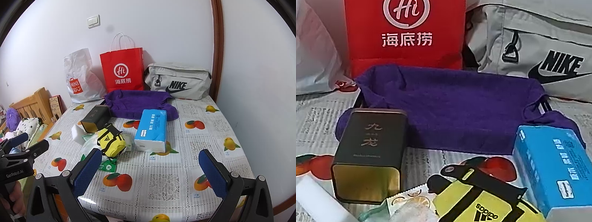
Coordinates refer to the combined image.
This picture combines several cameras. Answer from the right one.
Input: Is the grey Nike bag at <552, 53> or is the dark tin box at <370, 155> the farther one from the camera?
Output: Out of the grey Nike bag at <552, 53> and the dark tin box at <370, 155>, the one further from the camera is the grey Nike bag.
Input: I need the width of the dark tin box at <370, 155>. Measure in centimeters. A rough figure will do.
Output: To fit around the dark tin box at <370, 155>, the fingers should spread 8 cm.
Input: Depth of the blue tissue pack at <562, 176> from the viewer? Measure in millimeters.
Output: The depth of the blue tissue pack at <562, 176> is 345 mm.
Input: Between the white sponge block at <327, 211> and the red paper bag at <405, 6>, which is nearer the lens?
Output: Looking at the red paper bag at <405, 6> and the white sponge block at <327, 211>, the camera sits closer to the white sponge block.
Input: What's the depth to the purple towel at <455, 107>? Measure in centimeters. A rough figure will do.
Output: In camera coordinates, the purple towel at <455, 107> has a depth of 57 cm.
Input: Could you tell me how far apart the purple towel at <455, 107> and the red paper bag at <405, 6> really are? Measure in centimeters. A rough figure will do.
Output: The direct distance between the purple towel at <455, 107> and the red paper bag at <405, 6> works out to 21 cm.
